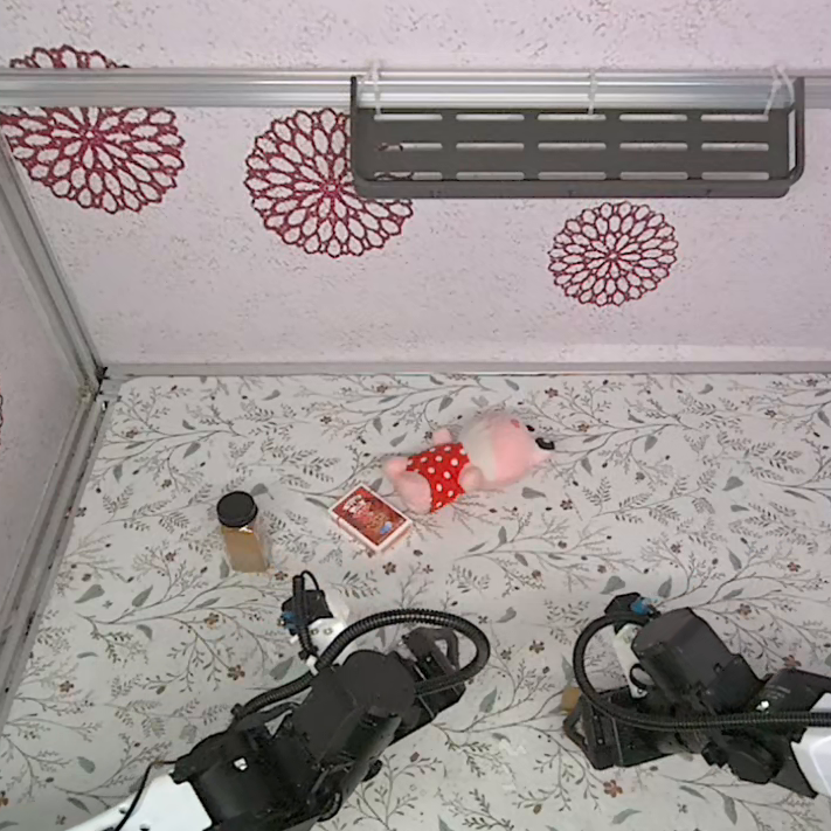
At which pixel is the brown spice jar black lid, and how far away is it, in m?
(243, 542), 0.974 m
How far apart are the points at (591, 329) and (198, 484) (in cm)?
58.4
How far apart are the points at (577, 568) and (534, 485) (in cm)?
13.2
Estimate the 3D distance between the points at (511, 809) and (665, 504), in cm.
42.5
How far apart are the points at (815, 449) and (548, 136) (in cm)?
54.7
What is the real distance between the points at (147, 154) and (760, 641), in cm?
89.8
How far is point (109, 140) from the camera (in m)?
1.010
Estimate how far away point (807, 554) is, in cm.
104.8
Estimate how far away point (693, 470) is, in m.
1.131
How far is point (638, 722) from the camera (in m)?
0.769
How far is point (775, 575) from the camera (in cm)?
102.9
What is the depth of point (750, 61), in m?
0.946
